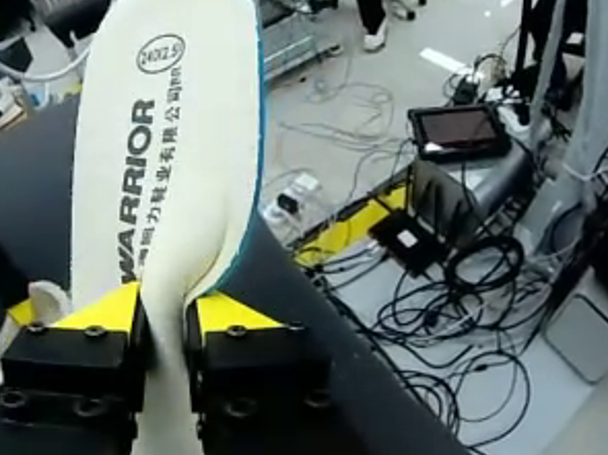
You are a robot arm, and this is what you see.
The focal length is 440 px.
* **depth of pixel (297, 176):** 5 ft
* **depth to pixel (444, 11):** 7 ft
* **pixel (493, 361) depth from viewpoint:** 3 ft
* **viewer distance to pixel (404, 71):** 6 ft
